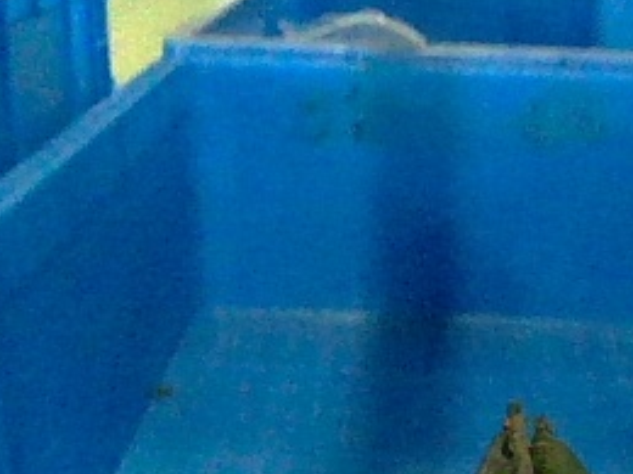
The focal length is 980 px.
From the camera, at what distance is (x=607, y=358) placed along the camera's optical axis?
1.814 ft

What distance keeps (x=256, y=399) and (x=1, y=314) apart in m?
0.216

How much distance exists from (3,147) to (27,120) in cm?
5.6

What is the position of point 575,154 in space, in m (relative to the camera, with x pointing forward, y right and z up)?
(0.555, 0.150, 0.048)

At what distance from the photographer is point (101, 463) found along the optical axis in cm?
43.7

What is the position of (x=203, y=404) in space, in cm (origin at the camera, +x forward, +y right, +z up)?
(51.3, -5.7, -8.7)

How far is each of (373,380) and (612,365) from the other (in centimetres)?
13.7

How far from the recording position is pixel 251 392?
52.3 centimetres

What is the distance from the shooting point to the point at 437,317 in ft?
1.947

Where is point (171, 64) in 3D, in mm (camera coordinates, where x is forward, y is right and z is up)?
(548, -79, 95)

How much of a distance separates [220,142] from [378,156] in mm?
91

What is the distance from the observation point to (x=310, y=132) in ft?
1.856

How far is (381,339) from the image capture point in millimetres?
572

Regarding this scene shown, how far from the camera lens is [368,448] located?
0.481m

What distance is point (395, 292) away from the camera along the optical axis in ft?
1.951

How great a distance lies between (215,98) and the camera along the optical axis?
564mm
